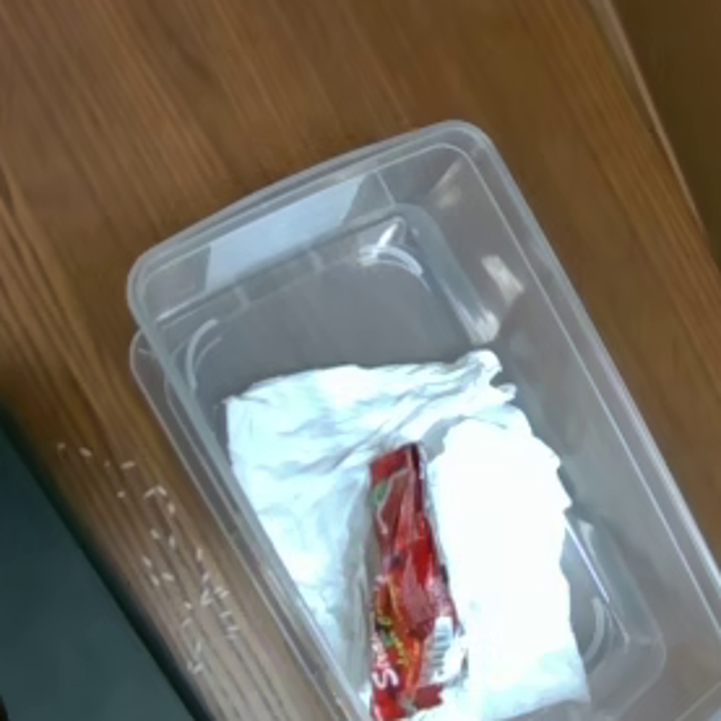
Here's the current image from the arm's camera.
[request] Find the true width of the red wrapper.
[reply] 3.8cm
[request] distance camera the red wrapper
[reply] 41.3cm
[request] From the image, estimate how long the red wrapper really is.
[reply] 12.9cm
